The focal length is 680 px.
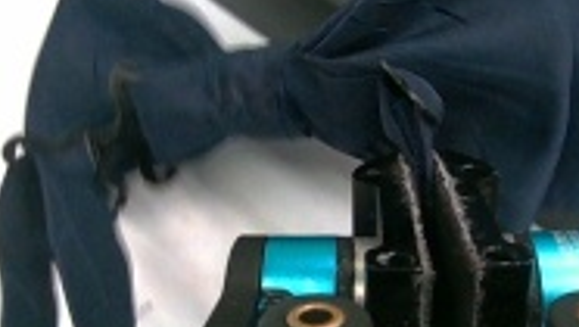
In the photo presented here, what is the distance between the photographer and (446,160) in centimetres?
9.8

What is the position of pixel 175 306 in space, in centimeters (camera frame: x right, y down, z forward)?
(-2.1, 2.7, 12.9)

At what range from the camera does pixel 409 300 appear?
0.080m

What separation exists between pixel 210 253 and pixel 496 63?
7.0 cm

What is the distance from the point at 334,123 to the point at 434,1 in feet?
0.092

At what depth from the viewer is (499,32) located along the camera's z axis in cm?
11.0

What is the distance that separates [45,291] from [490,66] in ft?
0.279

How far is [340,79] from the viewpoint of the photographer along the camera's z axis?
0.355 feet

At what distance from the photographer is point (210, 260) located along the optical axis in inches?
5.59

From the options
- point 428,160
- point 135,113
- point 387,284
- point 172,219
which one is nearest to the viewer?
point 387,284

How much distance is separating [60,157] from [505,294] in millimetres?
84

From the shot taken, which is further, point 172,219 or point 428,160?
point 172,219

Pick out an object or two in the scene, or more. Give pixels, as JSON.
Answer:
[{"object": "dark navy bow tie", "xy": [312, 85]}]

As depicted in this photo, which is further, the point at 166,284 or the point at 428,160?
the point at 166,284

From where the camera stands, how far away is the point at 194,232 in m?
0.145

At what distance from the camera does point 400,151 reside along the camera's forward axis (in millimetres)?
107

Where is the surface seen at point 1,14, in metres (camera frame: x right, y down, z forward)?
(-0.070, -0.037, 0.174)

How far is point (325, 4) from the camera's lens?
126 millimetres
